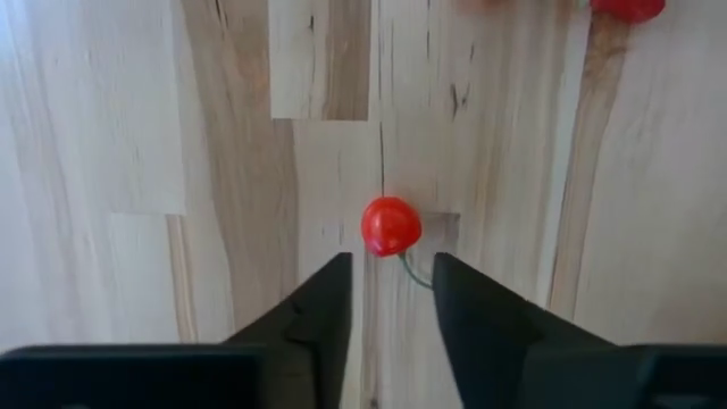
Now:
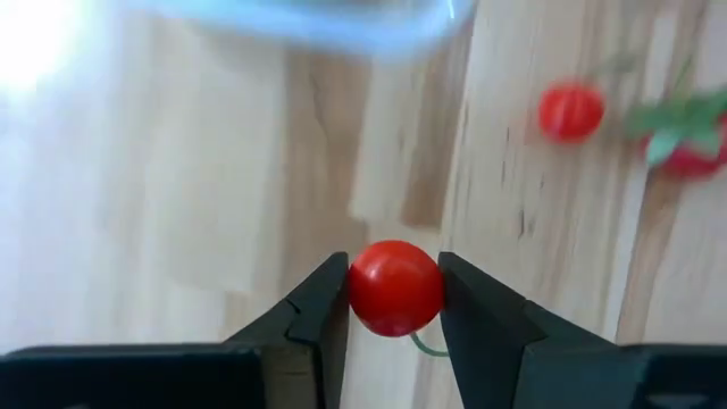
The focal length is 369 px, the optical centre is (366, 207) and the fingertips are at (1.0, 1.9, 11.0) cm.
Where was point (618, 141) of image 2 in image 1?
out of view
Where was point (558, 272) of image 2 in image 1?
[498, 146]
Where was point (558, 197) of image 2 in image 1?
[491, 63]
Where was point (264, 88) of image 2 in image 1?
out of view
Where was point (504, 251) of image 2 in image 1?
[439, 131]
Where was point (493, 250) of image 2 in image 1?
[427, 131]
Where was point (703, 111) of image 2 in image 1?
out of view
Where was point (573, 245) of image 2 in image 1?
[512, 115]
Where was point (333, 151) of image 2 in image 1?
[239, 43]
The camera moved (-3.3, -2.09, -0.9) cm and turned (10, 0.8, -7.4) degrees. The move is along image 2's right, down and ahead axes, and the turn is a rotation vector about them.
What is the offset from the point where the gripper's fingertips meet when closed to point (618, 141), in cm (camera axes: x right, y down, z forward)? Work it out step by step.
Same point in image 1: out of view, so can't triangulate
Depth by eye ≈ 16.3 cm
Right of the camera ≈ 11.3 cm
Down from the camera ≈ -3.0 cm
Offset = (right, down, depth) − fingertips = (11.3, -3.0, 16.3) − (1.0, 1.9, 11.0) = (10.3, -4.9, 5.3) cm
Between the fingers? no
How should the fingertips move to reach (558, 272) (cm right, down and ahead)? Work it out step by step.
Same point in image 1: (498, 146)
Lens distortion: small
Corrected for the turn = (498, 146) rotated by (-10, -0.8, 7.4) degrees = (494, 228)
Parallax in x = 494 − 558 = -64 px
Pixels from centre = 494 − 366 = 128 px
Depth = (focal length × move right − pixels from centre × move ahead) ÷ parallax = (369 × (-3.3) − 128 × (-0.9)) ÷ (-64) = (-1217.7 − (-115.2)) ÷ (-64) = -1102.5 ÷ (-64) = 17.2 cm
Right of the camera = (x − centre x) × depth ÷ focal length = (558 − 366) × 17.2 ÷ 369 = 8.9 cm
Down from the camera = (y − centre y) × depth ÷ focal length = (272 − 207) × 17.2 ÷ 369 = 3.0 cm
Offset = (right, down, depth) − fingertips = (8.9, 3.0, 17.2) − (1.0, 1.9, 11.0) = (7.9, 1.1, 6.2) cm
Between the fingers? no
